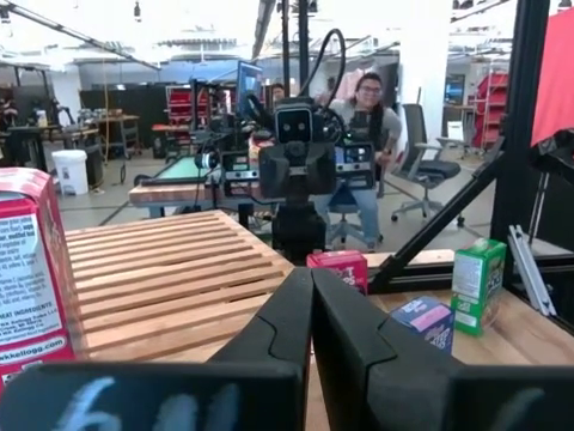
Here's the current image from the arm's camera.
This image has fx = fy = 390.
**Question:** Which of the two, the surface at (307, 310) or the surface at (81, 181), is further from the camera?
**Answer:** the surface at (81, 181)

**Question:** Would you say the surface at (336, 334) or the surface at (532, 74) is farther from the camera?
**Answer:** the surface at (532, 74)

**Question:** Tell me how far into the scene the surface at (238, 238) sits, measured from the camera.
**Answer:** about 46.5 cm

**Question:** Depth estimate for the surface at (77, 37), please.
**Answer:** about 458.9 cm

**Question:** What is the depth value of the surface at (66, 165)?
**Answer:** about 450.2 cm

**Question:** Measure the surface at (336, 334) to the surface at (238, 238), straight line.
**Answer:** about 39.5 cm

